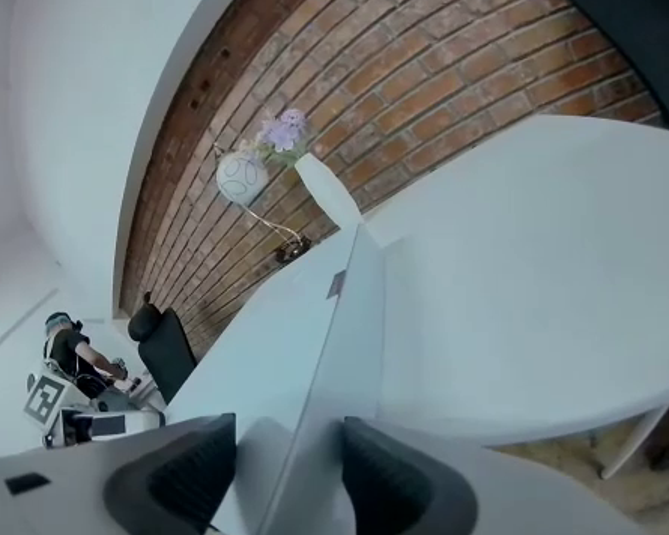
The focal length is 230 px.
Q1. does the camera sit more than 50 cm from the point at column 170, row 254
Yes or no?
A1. yes

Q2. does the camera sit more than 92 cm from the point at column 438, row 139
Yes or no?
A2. no

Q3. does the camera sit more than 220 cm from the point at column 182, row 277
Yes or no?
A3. no

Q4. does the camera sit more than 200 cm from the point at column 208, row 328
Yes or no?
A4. no

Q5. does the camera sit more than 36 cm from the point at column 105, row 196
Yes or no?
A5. yes

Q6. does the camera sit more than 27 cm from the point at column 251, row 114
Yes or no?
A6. yes

